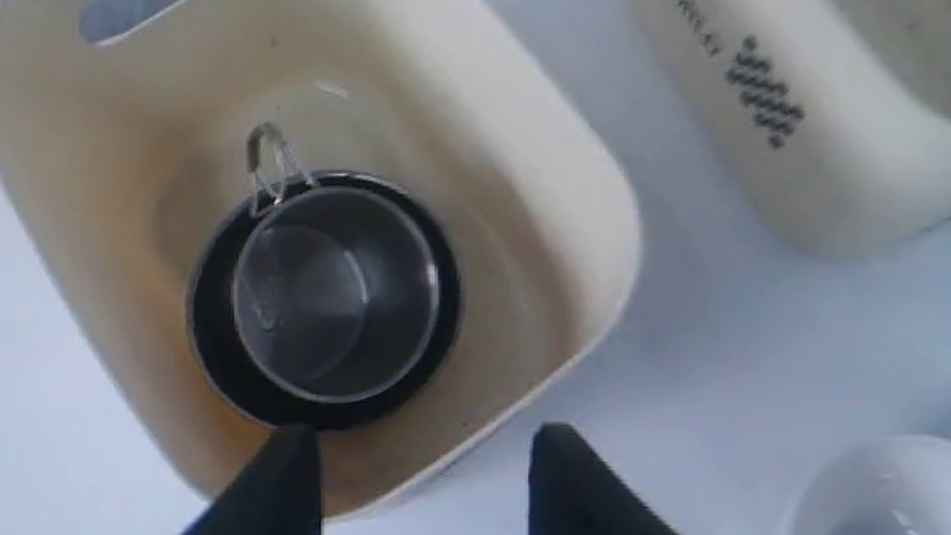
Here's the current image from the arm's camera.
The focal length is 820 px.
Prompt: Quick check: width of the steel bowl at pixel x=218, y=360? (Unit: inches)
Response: 4.9 inches

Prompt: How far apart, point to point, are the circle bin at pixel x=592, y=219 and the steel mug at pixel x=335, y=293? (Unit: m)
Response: 0.157 metres

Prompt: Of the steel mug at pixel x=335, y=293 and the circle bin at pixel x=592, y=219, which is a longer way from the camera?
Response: The steel mug

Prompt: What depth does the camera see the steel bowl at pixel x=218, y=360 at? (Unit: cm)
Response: 37.7 centimetres

